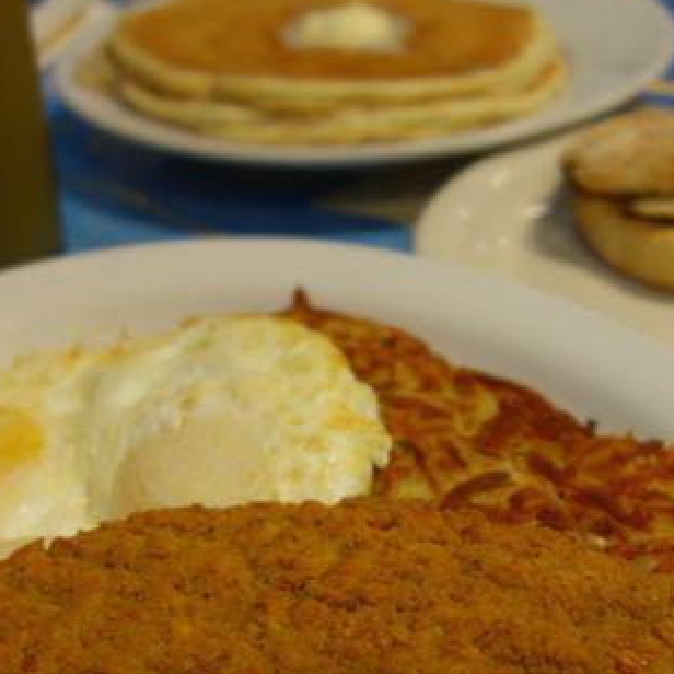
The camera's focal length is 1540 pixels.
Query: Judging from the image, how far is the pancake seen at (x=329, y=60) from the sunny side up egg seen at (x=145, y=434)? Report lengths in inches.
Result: 9.4
